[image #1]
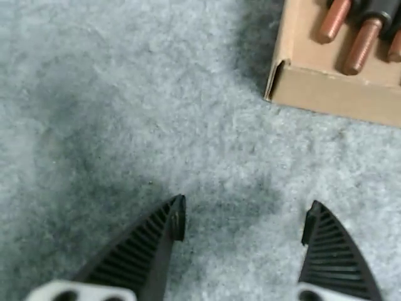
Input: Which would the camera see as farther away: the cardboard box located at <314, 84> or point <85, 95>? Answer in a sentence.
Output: From the camera's viewpoint, the farther of the cardboard box located at <314, 84> and point <85, 95> is point <85, 95>.
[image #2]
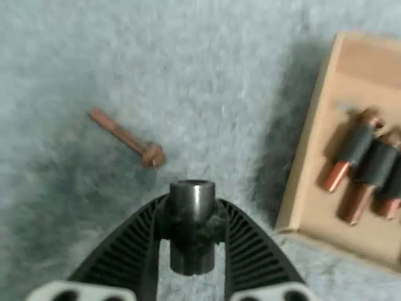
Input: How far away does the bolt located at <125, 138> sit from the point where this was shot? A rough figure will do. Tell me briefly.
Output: The depth of the bolt located at <125, 138> is 21 centimetres.
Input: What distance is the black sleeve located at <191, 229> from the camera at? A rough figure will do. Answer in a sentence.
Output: The black sleeve located at <191, 229> sits 11 centimetres from the camera.
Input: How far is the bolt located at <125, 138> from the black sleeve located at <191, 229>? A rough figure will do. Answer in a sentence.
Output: As the crow flies, the bolt located at <125, 138> to the black sleeve located at <191, 229> is 12 centimetres.
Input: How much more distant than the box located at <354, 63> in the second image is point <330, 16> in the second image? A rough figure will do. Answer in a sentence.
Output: The distance from the camera to point <330, 16> in the second image exceeds that to the box located at <354, 63> in the second image by 4 centimetres.
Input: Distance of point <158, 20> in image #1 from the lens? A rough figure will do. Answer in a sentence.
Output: Relative to the camera, point <158, 20> in image #1 sits at a depth of 17 centimetres.
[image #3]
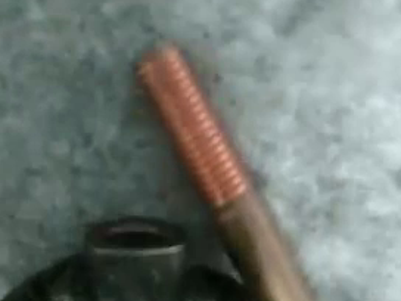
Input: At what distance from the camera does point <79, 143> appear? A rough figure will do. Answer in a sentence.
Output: Relative to the camera, point <79, 143> sits at a depth of 13 centimetres.
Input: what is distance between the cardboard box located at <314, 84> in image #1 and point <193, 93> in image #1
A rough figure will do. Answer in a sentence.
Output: Taking depth into account, the cardboard box located at <314, 84> in image #1 and point <193, 93> in image #1 are 6 centimetres apart.
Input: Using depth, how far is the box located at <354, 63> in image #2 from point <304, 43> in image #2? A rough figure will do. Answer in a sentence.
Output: The box located at <354, 63> in image #2 and point <304, 43> in image #2 are 5 centimetres apart.
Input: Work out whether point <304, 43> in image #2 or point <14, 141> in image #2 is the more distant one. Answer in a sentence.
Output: Of point <304, 43> in image #2 and point <14, 141> in image #2, the more remote from the camera is point <304, 43> in image #2.
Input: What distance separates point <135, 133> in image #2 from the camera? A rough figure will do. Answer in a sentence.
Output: Relative to the camera, point <135, 133> in image #2 sits at a depth of 22 centimetres.
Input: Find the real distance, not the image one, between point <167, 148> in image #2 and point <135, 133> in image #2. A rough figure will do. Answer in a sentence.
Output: The direct distance between point <167, 148> in image #2 and point <135, 133> in image #2 works out to 3 centimetres.
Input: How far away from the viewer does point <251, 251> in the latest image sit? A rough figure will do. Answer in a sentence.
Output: Measured from the camera, point <251, 251> in the latest image is 13 centimetres away.
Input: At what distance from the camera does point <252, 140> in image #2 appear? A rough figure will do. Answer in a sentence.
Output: The distance from the camera to point <252, 140> in image #2 is 22 centimetres.
